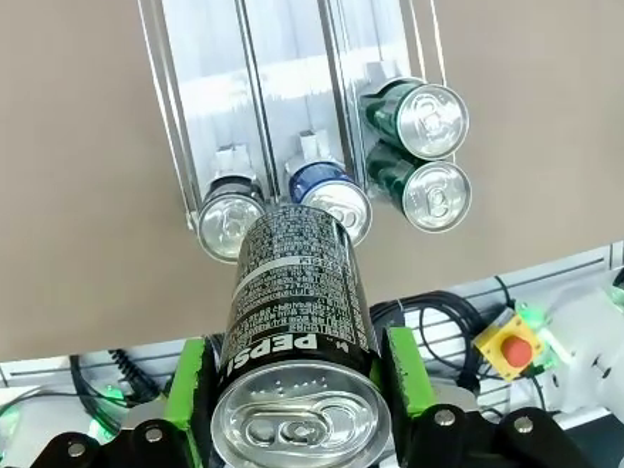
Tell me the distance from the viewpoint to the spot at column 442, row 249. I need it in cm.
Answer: 53 centimetres
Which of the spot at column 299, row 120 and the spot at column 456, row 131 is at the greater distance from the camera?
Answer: The spot at column 299, row 120
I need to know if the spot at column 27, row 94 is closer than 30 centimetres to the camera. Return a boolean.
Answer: False
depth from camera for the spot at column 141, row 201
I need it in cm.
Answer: 47 centimetres
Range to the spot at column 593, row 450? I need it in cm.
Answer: 76 centimetres
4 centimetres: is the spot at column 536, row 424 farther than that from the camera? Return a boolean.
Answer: True
